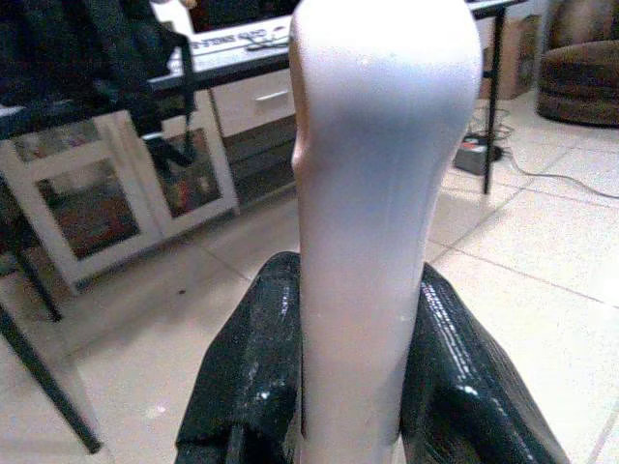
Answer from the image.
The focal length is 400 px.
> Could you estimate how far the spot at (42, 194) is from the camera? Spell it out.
one thousand ninety-five millimetres
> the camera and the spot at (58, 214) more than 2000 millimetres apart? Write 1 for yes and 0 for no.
0
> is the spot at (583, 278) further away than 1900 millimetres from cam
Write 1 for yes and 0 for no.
0
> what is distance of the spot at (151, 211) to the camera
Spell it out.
one thousand two hundred ninety-five millimetres
